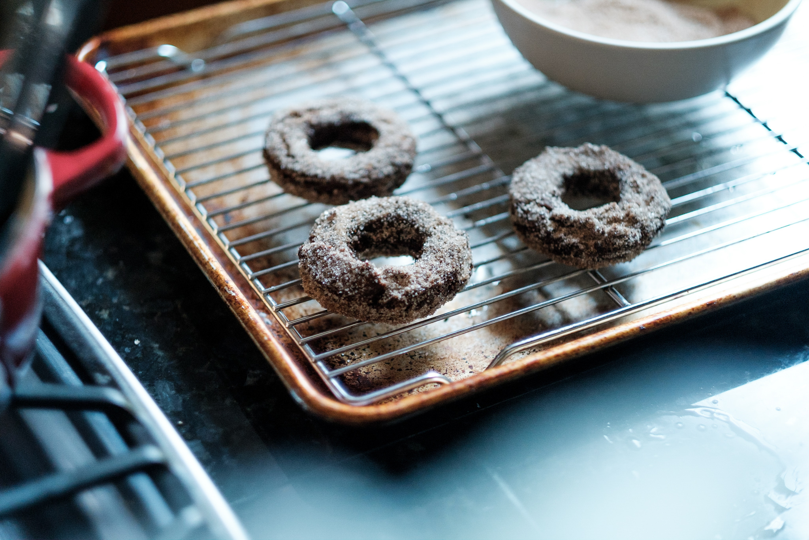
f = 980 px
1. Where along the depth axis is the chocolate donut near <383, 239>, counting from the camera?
0.477 meters
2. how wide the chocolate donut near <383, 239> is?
0.079 meters
